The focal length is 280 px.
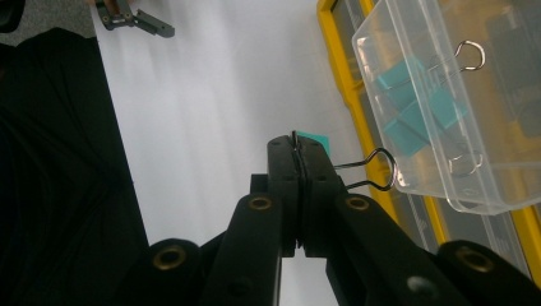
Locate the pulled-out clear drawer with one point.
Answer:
(421,96)

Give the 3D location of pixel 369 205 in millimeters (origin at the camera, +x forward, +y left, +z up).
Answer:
(76, -27, -14)

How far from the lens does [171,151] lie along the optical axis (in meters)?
0.38

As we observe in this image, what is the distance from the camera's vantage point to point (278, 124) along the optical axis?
0.40 m

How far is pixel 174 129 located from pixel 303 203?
1.081 ft

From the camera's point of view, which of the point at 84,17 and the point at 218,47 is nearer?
the point at 218,47

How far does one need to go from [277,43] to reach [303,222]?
37.1 cm

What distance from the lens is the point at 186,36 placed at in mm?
394

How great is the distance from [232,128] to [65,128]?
0.27m

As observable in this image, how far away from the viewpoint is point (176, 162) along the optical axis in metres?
0.38

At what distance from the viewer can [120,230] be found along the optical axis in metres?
0.45

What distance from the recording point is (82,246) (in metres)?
0.43

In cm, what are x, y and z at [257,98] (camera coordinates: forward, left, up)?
(40.0, 1.8, 7.8)

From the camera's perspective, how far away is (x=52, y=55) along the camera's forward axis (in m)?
0.44

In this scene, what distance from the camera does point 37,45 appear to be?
441mm

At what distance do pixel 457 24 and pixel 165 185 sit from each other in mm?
357

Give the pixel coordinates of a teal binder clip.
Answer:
(326,142)

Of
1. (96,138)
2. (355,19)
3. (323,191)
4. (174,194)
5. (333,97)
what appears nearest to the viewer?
(323,191)

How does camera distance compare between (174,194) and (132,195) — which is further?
(132,195)
